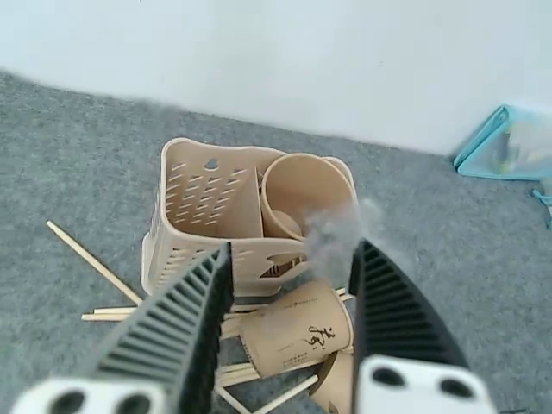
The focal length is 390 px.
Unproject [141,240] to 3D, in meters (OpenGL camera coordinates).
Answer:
(-0.130, -0.036, -0.403)

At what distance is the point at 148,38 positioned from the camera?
17.65 inches

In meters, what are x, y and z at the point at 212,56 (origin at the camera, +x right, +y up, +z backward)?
(-0.067, 0.179, -0.473)

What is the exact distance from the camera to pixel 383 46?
0.488 meters

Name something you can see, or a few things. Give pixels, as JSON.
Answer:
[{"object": "tan slotted basket", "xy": [209, 210]}]

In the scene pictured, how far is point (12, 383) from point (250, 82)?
0.401 metres

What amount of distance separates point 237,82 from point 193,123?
0.258ft

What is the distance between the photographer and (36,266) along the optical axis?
0.354 metres

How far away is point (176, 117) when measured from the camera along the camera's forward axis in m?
0.475

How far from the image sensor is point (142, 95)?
49.4 centimetres

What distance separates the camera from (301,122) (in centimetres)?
56.8

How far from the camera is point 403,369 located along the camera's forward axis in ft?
0.253

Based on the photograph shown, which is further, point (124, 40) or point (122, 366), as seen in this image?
point (124, 40)

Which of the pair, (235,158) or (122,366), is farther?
(235,158)

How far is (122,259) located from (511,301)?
49.0cm

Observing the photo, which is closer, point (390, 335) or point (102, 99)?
point (390, 335)

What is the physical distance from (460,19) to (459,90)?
0.110m

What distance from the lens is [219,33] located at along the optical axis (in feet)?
1.487
